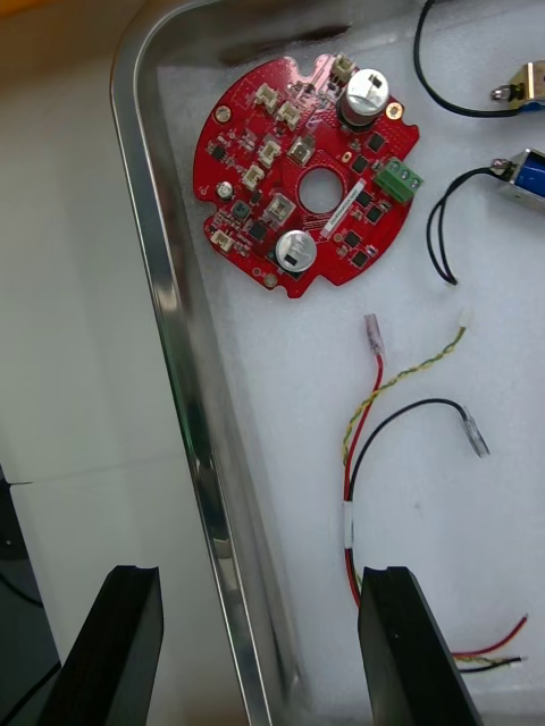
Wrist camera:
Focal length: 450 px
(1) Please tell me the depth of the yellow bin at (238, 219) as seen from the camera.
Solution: Can't see any yellow bin
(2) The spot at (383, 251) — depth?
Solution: 7.5 inches
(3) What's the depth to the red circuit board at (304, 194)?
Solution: 7.4 inches
